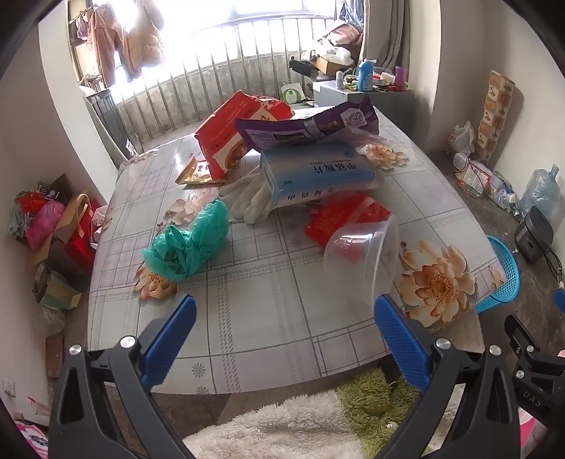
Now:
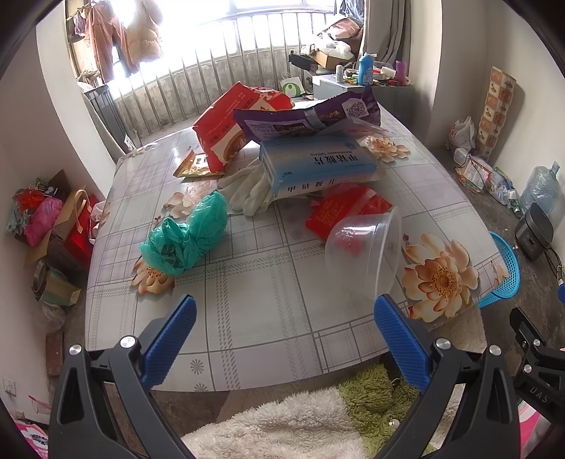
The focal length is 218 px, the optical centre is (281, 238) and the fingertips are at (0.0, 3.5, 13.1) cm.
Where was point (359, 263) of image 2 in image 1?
[357, 269]
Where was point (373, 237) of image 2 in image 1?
[370, 245]
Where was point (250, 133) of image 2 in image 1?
[251, 142]
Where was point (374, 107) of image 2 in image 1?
[372, 116]
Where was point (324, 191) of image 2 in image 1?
[323, 199]
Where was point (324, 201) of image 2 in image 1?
[323, 209]
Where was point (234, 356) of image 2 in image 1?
[235, 360]
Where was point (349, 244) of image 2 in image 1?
[347, 251]
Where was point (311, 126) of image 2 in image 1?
[311, 136]
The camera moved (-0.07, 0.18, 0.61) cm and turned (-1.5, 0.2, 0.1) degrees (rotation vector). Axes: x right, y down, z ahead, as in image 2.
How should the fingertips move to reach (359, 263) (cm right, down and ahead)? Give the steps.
In image 1: (357, 269)
Lens distortion: small
With the camera's turn undone = (357, 269) rotated by (1.5, -0.2, -0.1) degrees = (356, 263)
Parallax in x = 356 − 359 = -3 px, too small to triangulate
Depth ≈ 15.0 cm
Right of the camera ≈ 5.6 cm
Down from the camera ≈ 1.8 cm
Offset = (right, down, depth) − fingertips = (5.6, 1.8, 15.0) − (0.0, 3.5, 13.1) = (5.6, -1.7, 1.9) cm
Between the fingers? no
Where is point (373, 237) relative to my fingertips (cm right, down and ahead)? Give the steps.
In image 1: (370, 245)
Lens distortion: small
With the camera's turn undone = (370, 245) rotated by (1.5, -0.2, -0.1) degrees = (369, 239)
Parallax in x = 369 − 373 = -4 px, too small to triangulate
Depth ≈ 14.4 cm
Right of the camera ≈ 6.5 cm
Down from the camera ≈ 0.0 cm
Offset = (right, down, depth) − fingertips = (6.5, 0.0, 14.4) − (0.0, 3.5, 13.1) = (6.5, -3.5, 1.3) cm
Between the fingers? no
